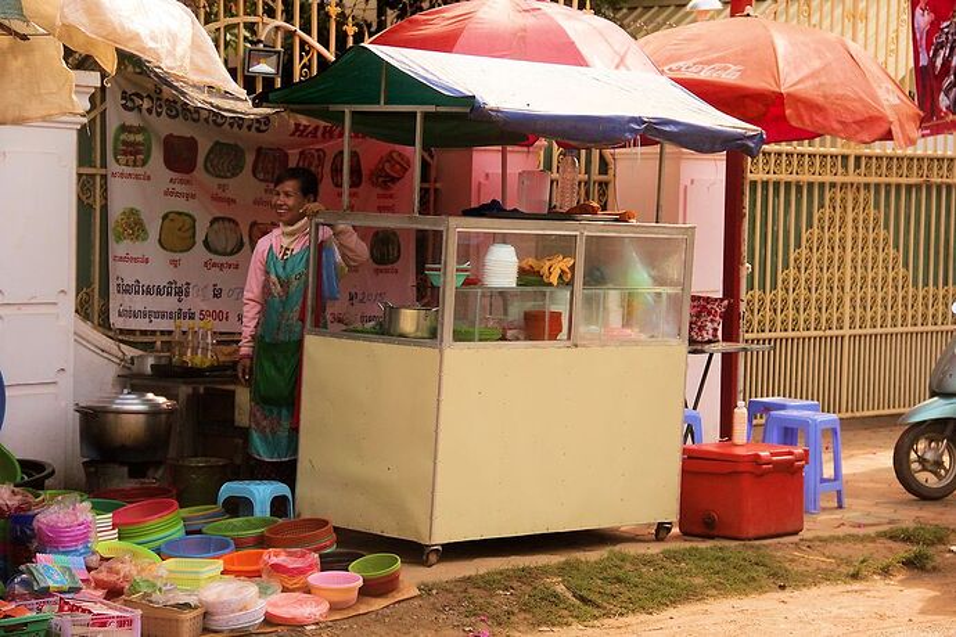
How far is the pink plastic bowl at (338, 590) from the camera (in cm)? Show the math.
Endpoints: (307, 585), (362, 585)
Actual size ≈ 23.9 cm
Size in pixels = 362 - 307 = 55 px
Focal length ≈ 2350 px
Distance = focal length * actual size / size in pixels = 2350 * 23.9 / 55 = 1021.2 cm
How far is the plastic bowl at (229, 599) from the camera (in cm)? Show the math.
Endpoints: (200, 603), (258, 588)
Actual size ≈ 24.8 cm
Size in pixels = sqrt((258 - 200)^2 + (603 - 588)^2) = 60 px
Distance = focal length * actual size / size in pixels = 2350 * 24.8 / 60 = 971.3 cm
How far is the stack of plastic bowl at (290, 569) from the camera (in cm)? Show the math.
Endpoints: (261, 569), (320, 569)
Actual size ≈ 25.8 cm
Size in pixels = 320 - 261 = 59 px
Distance = focal length * actual size / size in pixels = 2350 * 25.8 / 59 = 1027.6 cm
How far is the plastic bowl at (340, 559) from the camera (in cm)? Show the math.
Endpoints: (320, 554), (364, 555)
Actual size ≈ 20.3 cm
Size in pixels = sqrt((364 - 320)^2 + (555 - 554)^2) = 44 px
Distance = focal length * actual size / size in pixels = 2350 * 20.3 / 44 = 1084.2 cm
